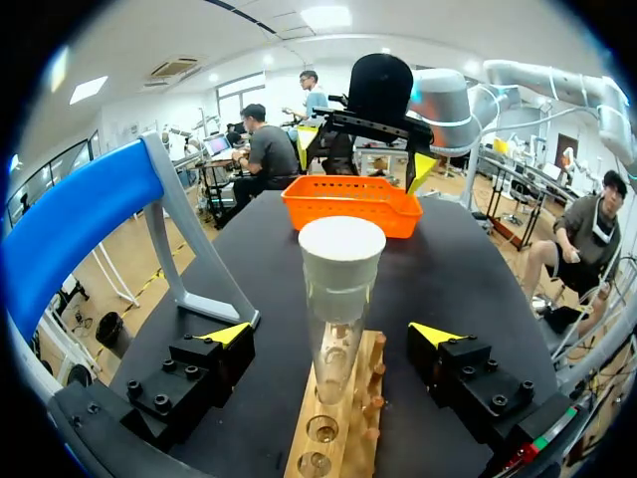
- dist point [203, 209] to point [191, 93] (m)? Just the number.
= 4.22
- Tell me how far into the scene point [475, 184] sits, measured from the camera. [m] Just the number.
= 3.24
- How far is point [358, 429] from point [475, 184] (m)? Just the number.
= 4.41
